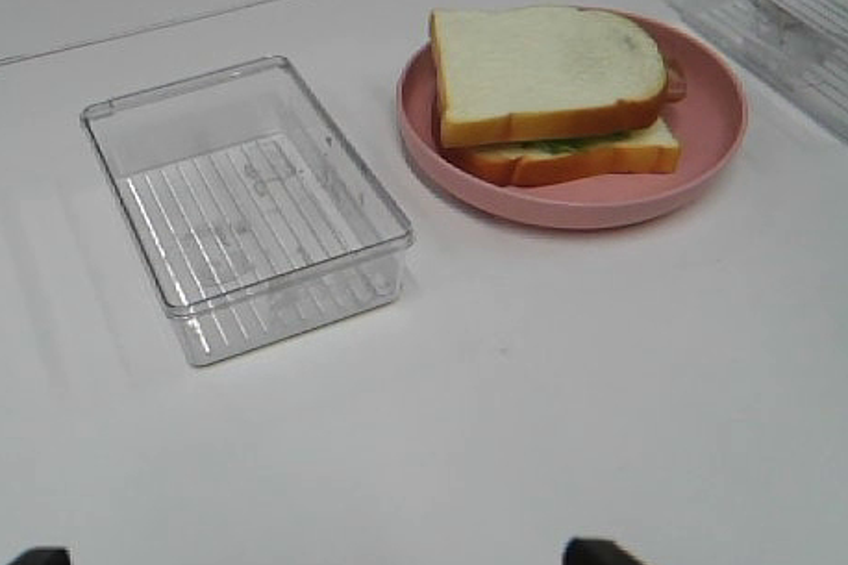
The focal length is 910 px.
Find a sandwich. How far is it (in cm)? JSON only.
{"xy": [552, 93], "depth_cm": 52.9}
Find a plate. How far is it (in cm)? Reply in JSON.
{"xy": [710, 121], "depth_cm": 56.6}
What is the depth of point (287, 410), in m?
0.455
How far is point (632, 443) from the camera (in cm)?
43.2
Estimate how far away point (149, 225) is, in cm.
55.1
